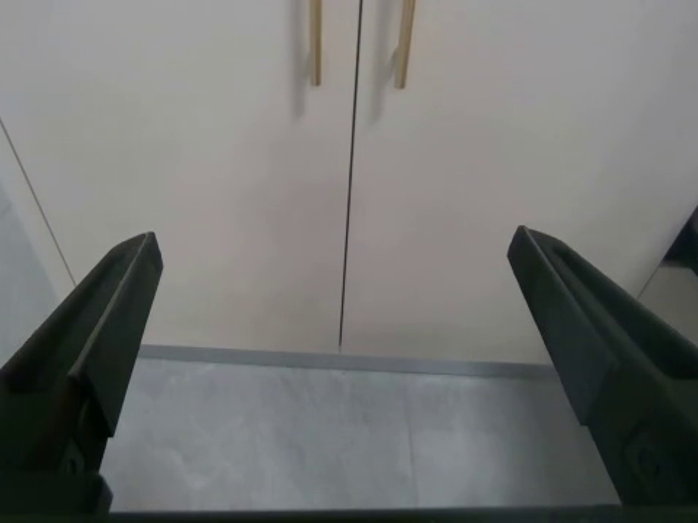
In this image, the depth of the surface at (224, 368) is roughly 88 cm.
The estimated depth of the white cabinet doors @ (341, 160) from the camera is 53 cm.
Depth comparison of the surface at (354, 57) and the surface at (339, 501): the farther is the surface at (339, 501).
Seen from the camera, the surface at (503, 323) lies at a depth of 72 cm.
By my estimate, the surface at (346, 51) is 45 cm from the camera.
The distance separating the surface at (339, 501) and the white cabinet doors @ (341, 160) is roughly 51 cm.
Seen from the camera, the surface at (150, 417) lies at a depth of 79 cm.
The direct distance between the surface at (150, 417) and the surface at (441, 246) works out to 57 cm.
